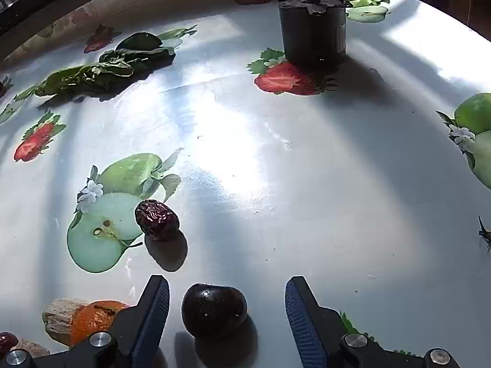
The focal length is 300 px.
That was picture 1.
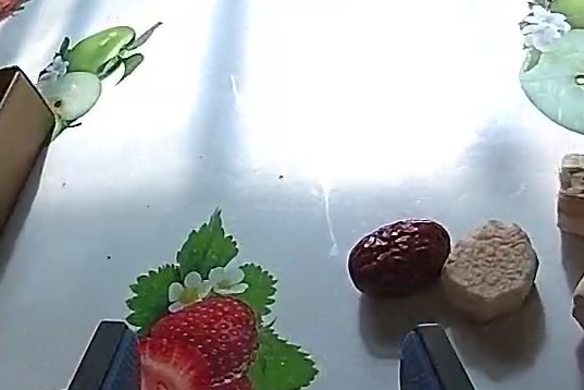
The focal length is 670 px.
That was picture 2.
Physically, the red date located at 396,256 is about 0.032 metres in length.
